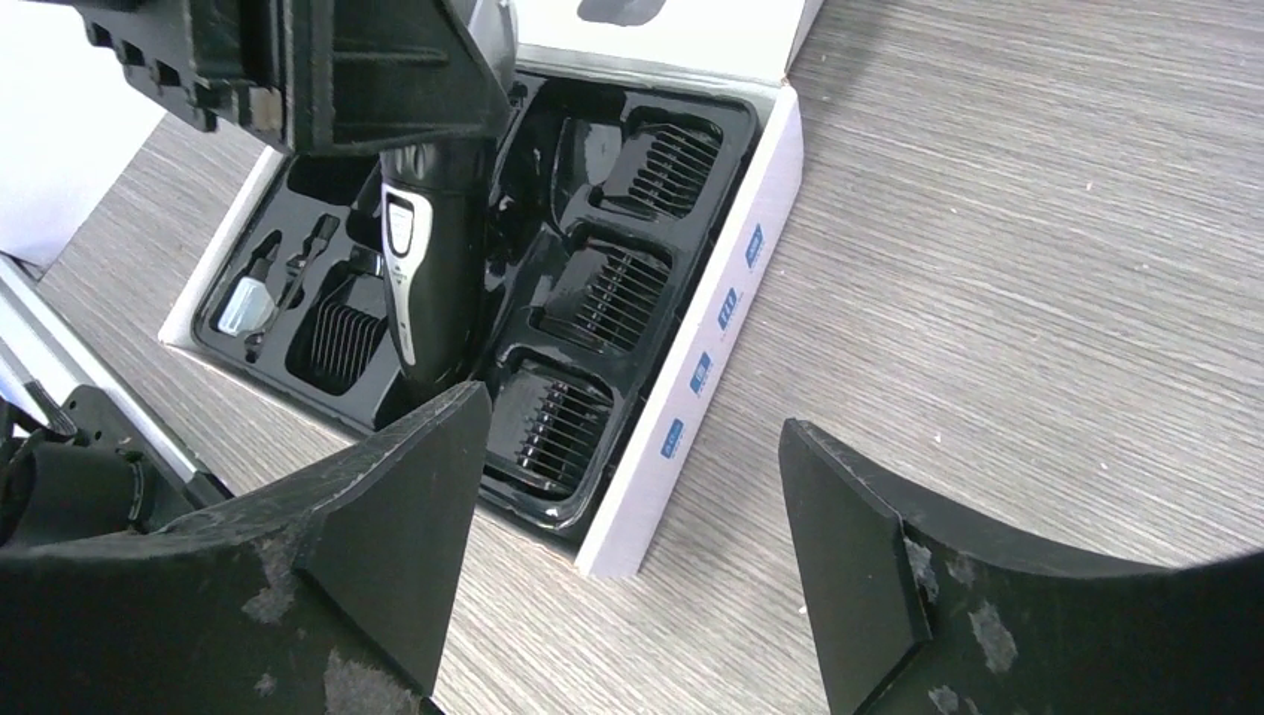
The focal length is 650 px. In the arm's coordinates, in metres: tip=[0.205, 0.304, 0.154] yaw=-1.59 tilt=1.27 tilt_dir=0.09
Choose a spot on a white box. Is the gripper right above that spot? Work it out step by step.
White box: at (713, 48)
Where the gripper would land: (740, 512)
Error right in the image ≈ 0.012 m (measured parallel to the ground, though from here the point appears left of the landing spot)
Error up in the image ≈ 0.185 m
Image right, in the arm's axes = (cos(yaw), sin(yaw)) = (cos(-1.59), sin(-1.59)) = (-0.019, -1.000)
Image up, in the arm's axes = (-sin(yaw), cos(yaw)) = (1.000, -0.019)
Move = error right × image right + error up × image up = 0.012 × (-0.019, -1.000) + 0.185 × (1.000, -0.019) = (0.185, -0.016) m
Target = tip + move = (0.205, 0.304) + (0.185, -0.016) = (0.390, 0.288) m
Distance to move = √(0.185² + (-0.016)²) = 0.186 m
Lined up (within 0.02 m)? 0.186 ≥ 0.02, so no
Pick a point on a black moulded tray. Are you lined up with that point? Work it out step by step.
Black moulded tray: at (620, 164)
Where the gripper would land: (740, 512)
Error right in the image ≈ -0.035 m
Error up in the image ≈ 0.146 m
Image right, in the arm's axes = (cos(yaw), sin(yaw)) = (cos(-1.59), sin(-1.59)) = (-0.019, -1.000)
Image up, in the arm's axes = (-sin(yaw), cos(yaw)) = (1.000, -0.019)
Move = error right × image right + error up × image up = -0.035 × (-0.019, -1.000) + 0.146 × (1.000, -0.019) = (0.147, 0.032) m
Target = tip + move = (0.205, 0.304) + (0.147, 0.032) = (0.352, 0.336) m
Distance to move = √(0.147² + 0.032²) = 0.150 m
Lined up (within 0.02 m)? 0.150 ≥ 0.02, so no
